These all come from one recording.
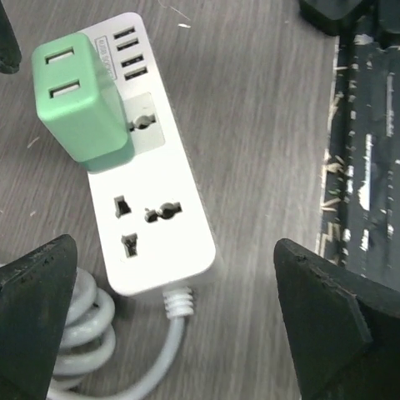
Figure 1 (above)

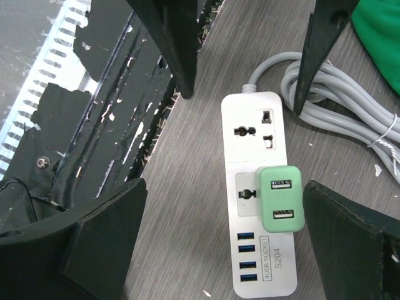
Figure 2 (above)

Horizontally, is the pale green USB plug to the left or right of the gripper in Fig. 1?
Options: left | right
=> left
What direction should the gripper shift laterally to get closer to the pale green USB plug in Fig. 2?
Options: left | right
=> right
